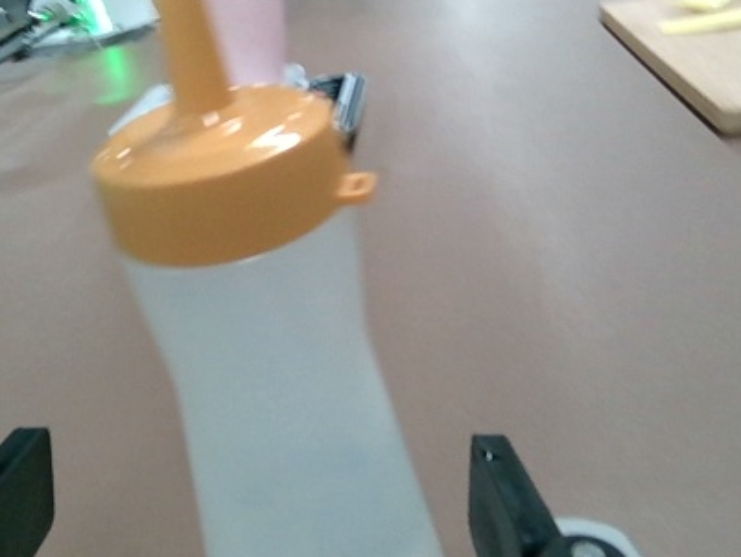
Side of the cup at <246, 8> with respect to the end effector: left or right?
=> left
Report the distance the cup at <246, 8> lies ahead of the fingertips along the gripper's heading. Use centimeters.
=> 40.9 cm
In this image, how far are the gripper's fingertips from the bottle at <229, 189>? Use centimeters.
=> 7.1 cm
